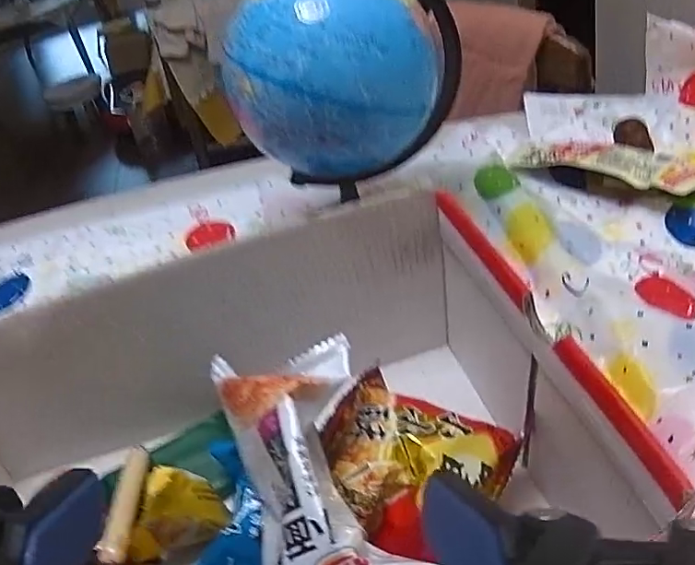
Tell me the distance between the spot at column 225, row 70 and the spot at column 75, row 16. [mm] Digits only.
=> 3171
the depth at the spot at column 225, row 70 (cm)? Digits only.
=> 39.9
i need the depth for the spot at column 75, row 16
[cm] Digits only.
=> 305.1
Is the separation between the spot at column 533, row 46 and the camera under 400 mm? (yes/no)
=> No.
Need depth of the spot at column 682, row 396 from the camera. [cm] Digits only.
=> 33.3
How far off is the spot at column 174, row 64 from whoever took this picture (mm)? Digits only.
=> 1866
